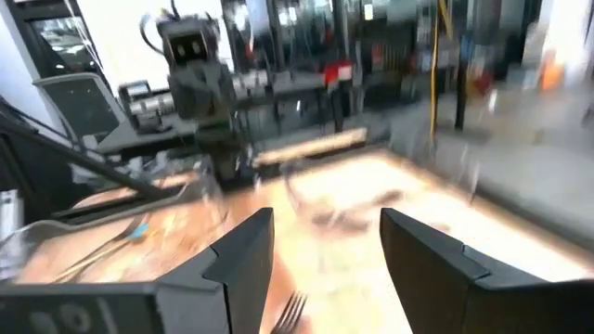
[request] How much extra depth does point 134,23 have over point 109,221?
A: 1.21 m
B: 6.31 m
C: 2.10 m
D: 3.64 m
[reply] C
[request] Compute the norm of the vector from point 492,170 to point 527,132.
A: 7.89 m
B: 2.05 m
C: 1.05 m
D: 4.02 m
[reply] C
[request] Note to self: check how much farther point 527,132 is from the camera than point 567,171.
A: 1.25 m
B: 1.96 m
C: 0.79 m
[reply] C
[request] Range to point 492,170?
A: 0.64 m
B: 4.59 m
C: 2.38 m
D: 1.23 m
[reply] C
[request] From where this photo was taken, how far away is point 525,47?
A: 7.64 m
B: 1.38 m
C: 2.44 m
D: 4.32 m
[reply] D
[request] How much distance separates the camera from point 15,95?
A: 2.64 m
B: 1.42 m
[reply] A
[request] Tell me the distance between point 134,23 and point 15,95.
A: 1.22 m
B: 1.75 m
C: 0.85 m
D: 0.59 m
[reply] A
